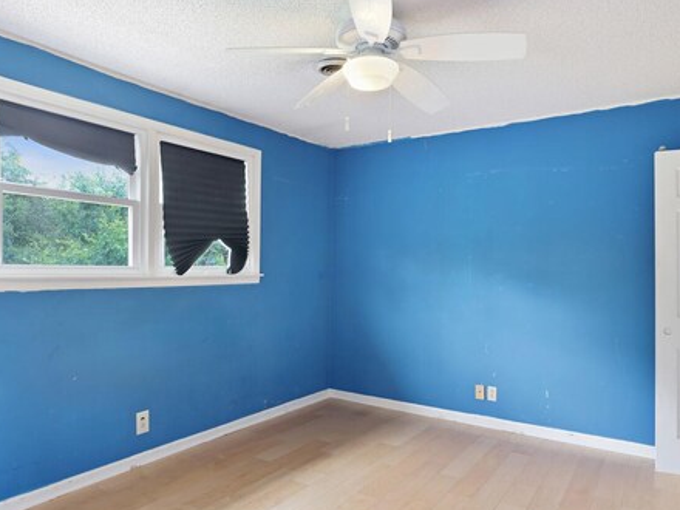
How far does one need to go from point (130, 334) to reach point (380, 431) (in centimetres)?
195

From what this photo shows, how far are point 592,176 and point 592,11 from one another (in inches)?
62.3

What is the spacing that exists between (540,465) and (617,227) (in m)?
1.67

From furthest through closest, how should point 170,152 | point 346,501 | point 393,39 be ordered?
point 170,152 → point 346,501 → point 393,39

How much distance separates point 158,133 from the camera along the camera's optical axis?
10.4 feet

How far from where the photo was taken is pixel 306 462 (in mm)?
3128

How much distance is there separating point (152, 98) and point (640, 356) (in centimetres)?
359

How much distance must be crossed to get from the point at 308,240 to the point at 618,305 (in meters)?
2.49

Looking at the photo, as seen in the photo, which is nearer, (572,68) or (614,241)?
(572,68)

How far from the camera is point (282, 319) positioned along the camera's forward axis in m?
4.14

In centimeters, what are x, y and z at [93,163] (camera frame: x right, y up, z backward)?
(-142, 53, -284)

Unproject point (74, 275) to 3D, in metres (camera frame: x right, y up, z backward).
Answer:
(-1.45, -0.12, -2.68)

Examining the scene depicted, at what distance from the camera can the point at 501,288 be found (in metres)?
3.81

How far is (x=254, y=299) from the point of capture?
3.88 m

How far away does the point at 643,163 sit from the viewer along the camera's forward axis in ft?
10.8

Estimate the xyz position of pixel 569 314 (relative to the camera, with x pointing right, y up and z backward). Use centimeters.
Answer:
(164, -43, -353)

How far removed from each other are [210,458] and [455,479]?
1.54 meters

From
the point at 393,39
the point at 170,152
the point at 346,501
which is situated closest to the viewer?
the point at 393,39

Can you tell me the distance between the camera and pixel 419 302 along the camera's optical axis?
4209mm

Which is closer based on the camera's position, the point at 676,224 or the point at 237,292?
the point at 676,224

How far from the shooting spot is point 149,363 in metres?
3.08

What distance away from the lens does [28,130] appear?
255cm
